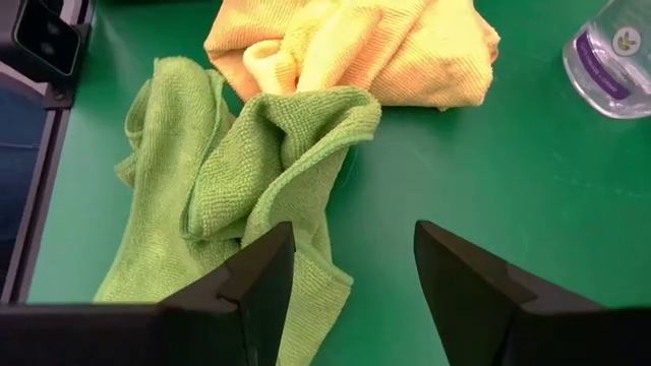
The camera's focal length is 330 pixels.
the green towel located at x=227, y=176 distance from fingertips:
8.2cm
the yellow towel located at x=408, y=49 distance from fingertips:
14.3cm
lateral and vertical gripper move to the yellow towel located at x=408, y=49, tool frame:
right: 4.1cm and up: 6.1cm
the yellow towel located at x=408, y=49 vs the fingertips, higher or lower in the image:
higher
